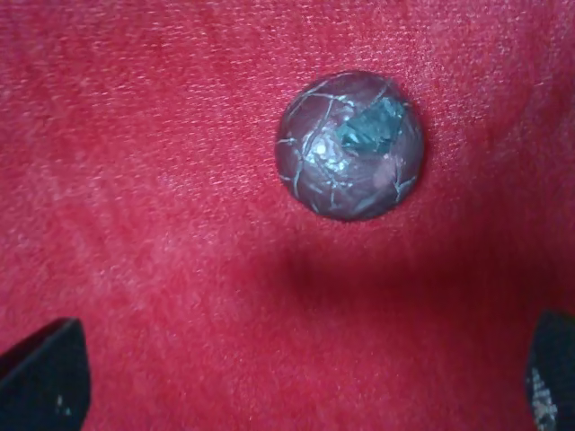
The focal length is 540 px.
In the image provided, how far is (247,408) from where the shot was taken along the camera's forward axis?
250 mm

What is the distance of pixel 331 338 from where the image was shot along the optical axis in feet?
0.811

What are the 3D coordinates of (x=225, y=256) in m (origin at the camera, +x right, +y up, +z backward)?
(-0.027, -0.020, -0.241)

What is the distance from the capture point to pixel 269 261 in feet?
0.793

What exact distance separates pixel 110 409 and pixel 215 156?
0.407 ft

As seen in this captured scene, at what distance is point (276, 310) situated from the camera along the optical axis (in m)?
0.245

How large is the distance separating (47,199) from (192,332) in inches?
3.36

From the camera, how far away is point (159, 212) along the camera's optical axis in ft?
0.780

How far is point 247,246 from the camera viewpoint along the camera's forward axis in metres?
0.240

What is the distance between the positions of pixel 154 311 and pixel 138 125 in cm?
8.2

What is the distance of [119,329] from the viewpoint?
0.245 metres

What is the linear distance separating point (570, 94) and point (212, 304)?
17.9 centimetres

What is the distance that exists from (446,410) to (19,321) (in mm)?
196

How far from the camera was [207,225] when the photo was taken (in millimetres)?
239

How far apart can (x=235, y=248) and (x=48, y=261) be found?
0.081m

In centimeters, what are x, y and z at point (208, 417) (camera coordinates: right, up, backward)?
(-3.5, -9.4, -25.1)

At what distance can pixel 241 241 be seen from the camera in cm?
24.0

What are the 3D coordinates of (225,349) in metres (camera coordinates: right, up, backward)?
(-0.027, -0.062, -0.247)
